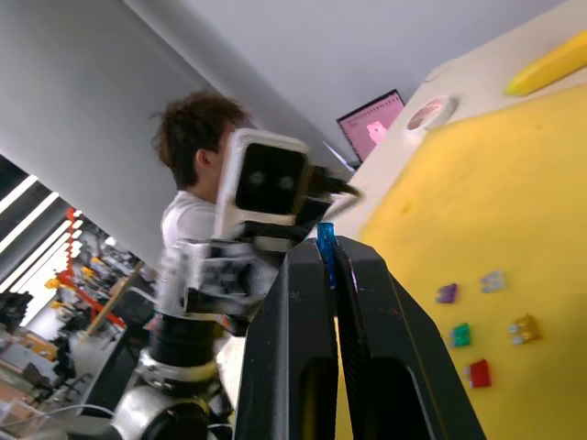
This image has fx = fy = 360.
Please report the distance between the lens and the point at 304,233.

About 0.209 metres.

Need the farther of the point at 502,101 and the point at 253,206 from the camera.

The point at 502,101 is further away.

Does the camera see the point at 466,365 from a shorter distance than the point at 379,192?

yes

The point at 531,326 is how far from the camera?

Somewhere near 0.237 metres.

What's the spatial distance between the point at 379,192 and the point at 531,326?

Roughly 0.400 metres in a straight line.

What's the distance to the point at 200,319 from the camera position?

It's about 0.284 metres away.

